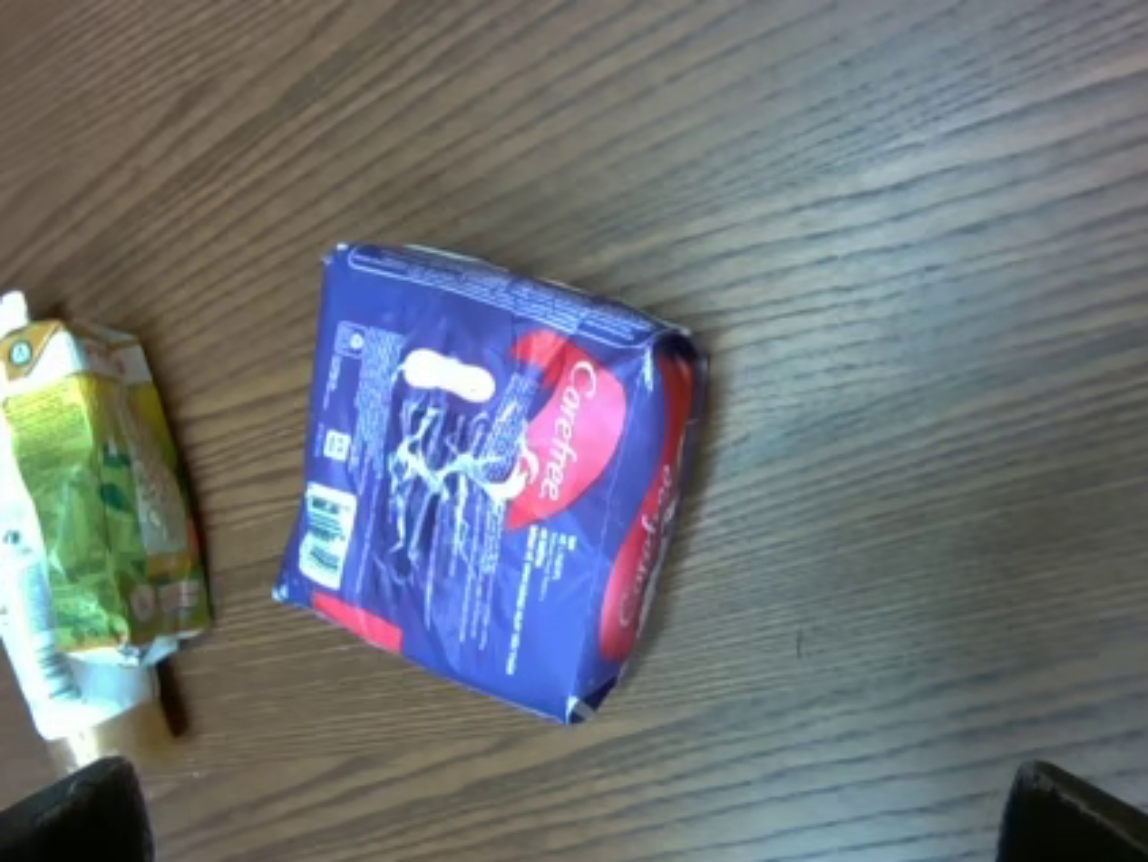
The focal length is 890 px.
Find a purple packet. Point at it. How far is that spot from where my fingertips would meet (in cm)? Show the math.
Where the fingertips would meet: pixel (567, 810), depth ~ 9.5 cm
Purple packet: pixel (507, 395), depth ~ 25.8 cm
Forward = object depth - fingertip depth = 25.8 - 9.5 = 16.3 cm
Right of the fingertips ~ -1.8 cm
Down from the fingertips ~ -6.1 cm
Straight-line distance = sqrt(forward**2 + right**2 + down**2) = sqrt(16.3**2 + (-1.8)**2 + (-6.1)**2) = 17.5 cm
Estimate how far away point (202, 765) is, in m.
0.41
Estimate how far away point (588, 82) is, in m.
0.30
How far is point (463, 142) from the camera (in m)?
0.32
